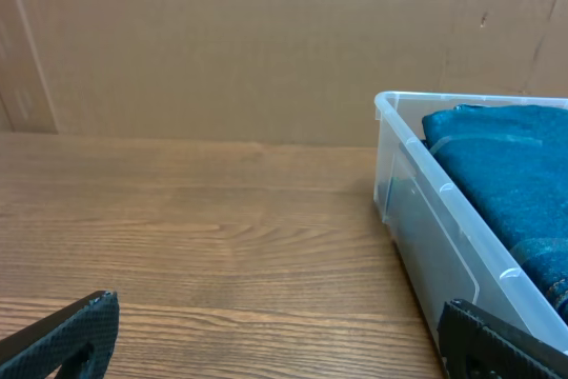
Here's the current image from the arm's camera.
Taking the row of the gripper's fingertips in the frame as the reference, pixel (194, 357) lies below it.
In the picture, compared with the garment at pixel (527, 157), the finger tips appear lower.
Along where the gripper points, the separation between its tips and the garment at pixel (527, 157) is 20.0 cm.
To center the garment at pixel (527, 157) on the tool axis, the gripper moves 20.8 cm right and 2.8 cm down.
